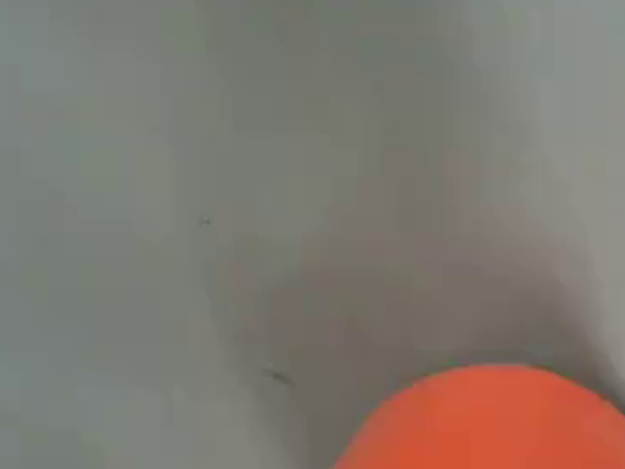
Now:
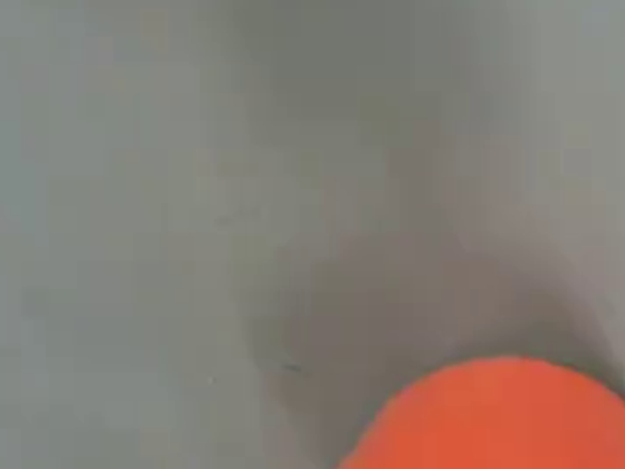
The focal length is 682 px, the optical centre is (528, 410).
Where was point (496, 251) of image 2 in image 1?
[487, 254]
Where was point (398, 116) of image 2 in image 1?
[386, 113]
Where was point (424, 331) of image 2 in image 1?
[413, 336]
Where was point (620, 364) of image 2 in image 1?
[615, 371]
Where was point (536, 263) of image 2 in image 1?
[529, 266]
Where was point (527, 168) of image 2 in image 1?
[520, 169]
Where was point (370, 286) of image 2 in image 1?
[357, 289]
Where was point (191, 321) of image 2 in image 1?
[172, 324]
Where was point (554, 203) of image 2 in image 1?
[547, 205]
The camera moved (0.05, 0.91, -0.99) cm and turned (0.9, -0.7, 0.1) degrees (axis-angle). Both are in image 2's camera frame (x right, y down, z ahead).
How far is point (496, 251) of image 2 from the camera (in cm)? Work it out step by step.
Match in image 1: (487, 254)
Lens distortion: small
With the camera's turn undone = (487, 254) rotated by (-0.9, 0.7, -0.1) degrees = (495, 265)
Shift in y = 265 − 251 = 14 px
Pixels from centre = 265 − 410 = -145 px
Depth = (focal length × move down − pixels from centre × move ahead) ÷ shift = (682 × 0.91 − (-145) × (-0.99)) ÷ 14 = (620.62 − 143.55) ÷ 14 = 477.07 ÷ 14 = 34.1 cm
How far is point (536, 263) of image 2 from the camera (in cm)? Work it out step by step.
Match in image 1: (529, 266)
Lens distortion: small
With the camera's turn undone = (529, 266) rotated by (-0.9, 0.7, -0.1) degrees = (537, 277)
Shift in y = 277 − 263 = 14 px
Pixels from centre = 277 − 410 = -133 px
Depth = (focal length × move down − pixels from centre × move ahead) ÷ shift = (682 × 0.91 − (-133) × (-0.99)) ÷ 14 = (620.62 − 131.67) ÷ 14 = 488.95 ÷ 14 = 34.9 cm
